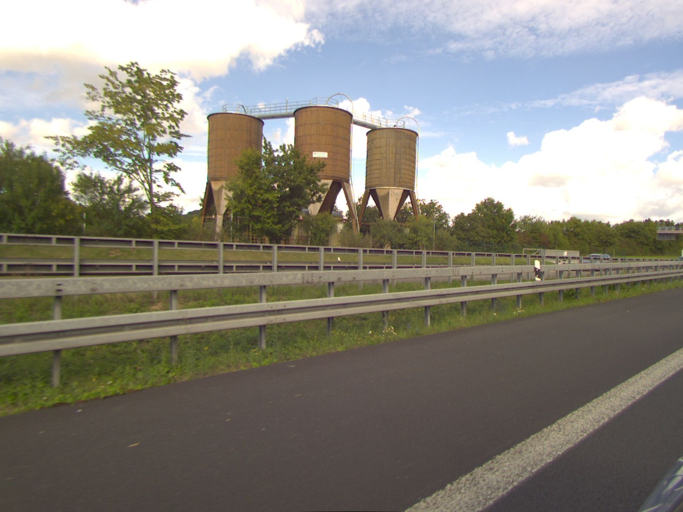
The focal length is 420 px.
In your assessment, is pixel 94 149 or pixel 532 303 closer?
pixel 532 303

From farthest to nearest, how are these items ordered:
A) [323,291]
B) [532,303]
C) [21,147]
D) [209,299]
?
[21,147] > [532,303] > [323,291] > [209,299]

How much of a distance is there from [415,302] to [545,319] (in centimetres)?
347

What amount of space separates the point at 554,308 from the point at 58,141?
24.7 meters

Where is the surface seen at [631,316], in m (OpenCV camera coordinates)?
(6.92, 1.38, 9.93)

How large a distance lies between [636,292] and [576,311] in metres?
7.02

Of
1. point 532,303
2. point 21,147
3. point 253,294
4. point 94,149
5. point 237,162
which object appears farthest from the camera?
point 237,162

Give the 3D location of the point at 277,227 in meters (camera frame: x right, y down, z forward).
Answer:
(-4.44, -1.94, 29.59)

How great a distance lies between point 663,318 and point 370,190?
43.3 m

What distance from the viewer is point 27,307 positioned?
706 centimetres

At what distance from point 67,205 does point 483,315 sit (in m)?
20.9

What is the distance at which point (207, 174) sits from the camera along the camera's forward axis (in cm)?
4834

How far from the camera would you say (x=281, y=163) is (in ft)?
91.9

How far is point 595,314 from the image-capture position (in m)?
10.3

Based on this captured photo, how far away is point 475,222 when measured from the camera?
259 ft

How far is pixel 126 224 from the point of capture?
22852mm

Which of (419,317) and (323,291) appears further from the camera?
(323,291)

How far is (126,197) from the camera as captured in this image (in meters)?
23.2

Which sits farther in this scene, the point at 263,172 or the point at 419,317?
the point at 263,172

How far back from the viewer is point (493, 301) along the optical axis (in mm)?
11017

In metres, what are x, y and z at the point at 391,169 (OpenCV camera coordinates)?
(5.92, -9.84, 49.75)

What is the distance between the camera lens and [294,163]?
28305 mm

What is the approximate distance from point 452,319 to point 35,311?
7.91 m
